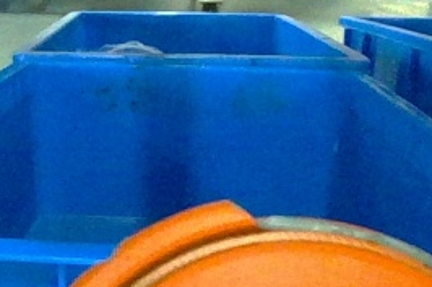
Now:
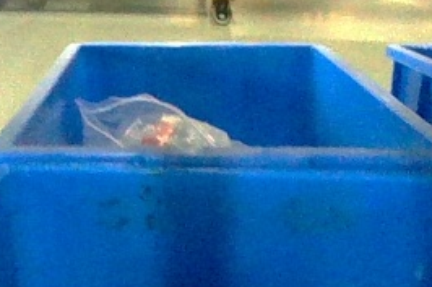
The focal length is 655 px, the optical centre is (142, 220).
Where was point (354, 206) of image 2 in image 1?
[285, 93]
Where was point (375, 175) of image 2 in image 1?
[300, 69]
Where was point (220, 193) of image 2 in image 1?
[185, 82]
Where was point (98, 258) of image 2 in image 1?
[93, 134]
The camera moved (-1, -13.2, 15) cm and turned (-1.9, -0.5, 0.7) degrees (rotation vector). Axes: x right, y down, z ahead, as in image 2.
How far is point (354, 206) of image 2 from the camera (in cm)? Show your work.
Same point in image 1: (285, 93)
Lens distortion: small
With the camera's turn undone = (285, 93) rotated by (1.9, 0.5, -0.7) degrees = (290, 68)
Parallax in y = 68 - 206 = -138 px
Pixels from centre = 68 - 220 = -152 px
Depth = (focal length * move down - pixels from centre * move ahead) / parallax = (655 * (-13.2) - (-152) * 15) / (-138) = (-8646 - (-2280)) / (-138) = -6366 / (-138) = 46.1 cm
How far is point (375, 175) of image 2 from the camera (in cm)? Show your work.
Same point in image 1: (300, 69)
Lens distortion: small
With the camera's turn undone = (300, 69) rotated by (1.9, 0.5, -0.7) degrees = (305, 44)
Parallax in y = 44 - 175 = -131 px
Pixels from centre = 44 - 220 = -176 px
Depth = (focal length * move down - pixels from centre * move ahead) / parallax = (655 * (-13.2) - (-176) * 15) / (-131) = (-8646 - (-2640)) / (-131) = -6006 / (-131) = 45.8 cm
